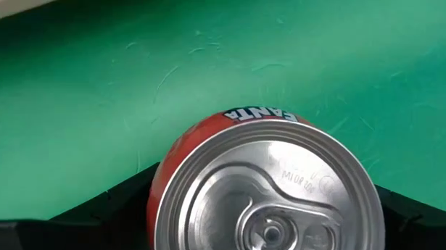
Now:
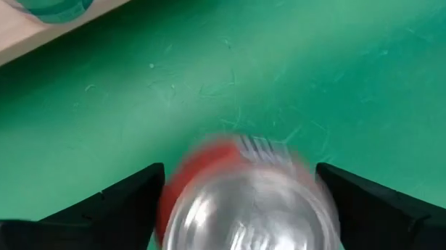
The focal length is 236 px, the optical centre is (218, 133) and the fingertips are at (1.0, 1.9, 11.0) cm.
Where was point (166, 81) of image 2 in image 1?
[209, 50]
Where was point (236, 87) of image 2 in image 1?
[282, 68]
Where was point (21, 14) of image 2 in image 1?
out of view
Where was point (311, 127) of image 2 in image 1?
[358, 123]
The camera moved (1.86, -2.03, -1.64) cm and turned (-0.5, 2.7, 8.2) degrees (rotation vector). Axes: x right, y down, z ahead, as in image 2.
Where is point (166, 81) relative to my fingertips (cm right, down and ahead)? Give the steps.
In image 1: (209, 50)
Lens distortion: small
With the camera's turn undone = (209, 50) rotated by (0.5, -2.7, -8.2) degrees = (186, 50)
Shift in y = 50 - 81 = -31 px
Pixels from centre = 50 - 133 = -83 px
Depth = (focal length * move down - pixels from centre * move ahead) / shift = (236 * (-2.03) - (-83) * (-1.64)) / (-31) = (-479.08 - 136.12) / (-31) = -615.2 / (-31) = 19.8 cm
Right of the camera = (x - centre x) * depth / focal length = (166 - 218) * 19.8 / 236 = -4.4 cm
Down from the camera = (y - centre y) * depth / focal length = (81 - 133) * 19.8 / 236 = -4.4 cm
From the fingertips = (right, down, depth) - fingertips = (-4.4, -4.4, 19.8) - (1.0, 1.9, 11.0) = (-5.4, -6.3, 8.8) cm
If I closed now, would that point be between the fingertips? no
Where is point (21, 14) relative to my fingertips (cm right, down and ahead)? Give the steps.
In image 1: out of view, so can't triangulate
Estimated depth ~ 12.6 cm
Right of the camera ~ -10.7 cm
Down from the camera ~ -6.5 cm
From the fingertips = (right, down, depth) - fingertips = (-10.7, -6.5, 12.6) - (1.0, 1.9, 11.0) = (-11.7, -8.4, 1.6) cm
If I closed now, would that point be between the fingertips? no
